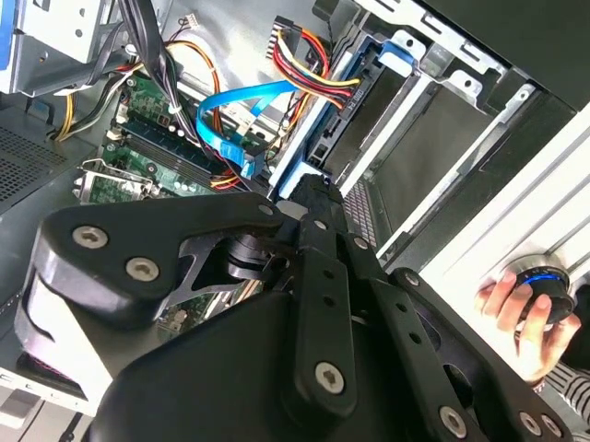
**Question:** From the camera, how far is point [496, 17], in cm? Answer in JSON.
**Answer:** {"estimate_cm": 15.0}

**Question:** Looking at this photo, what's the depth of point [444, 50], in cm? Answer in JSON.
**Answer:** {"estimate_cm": 17.8}

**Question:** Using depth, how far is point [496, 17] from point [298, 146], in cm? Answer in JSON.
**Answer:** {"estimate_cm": 11.1}

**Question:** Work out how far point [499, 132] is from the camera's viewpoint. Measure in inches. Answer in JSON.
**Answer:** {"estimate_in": 7.1}

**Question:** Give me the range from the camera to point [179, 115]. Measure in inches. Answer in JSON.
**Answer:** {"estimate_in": 10.8}

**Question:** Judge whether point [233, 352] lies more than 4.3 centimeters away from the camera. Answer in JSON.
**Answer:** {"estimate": true}

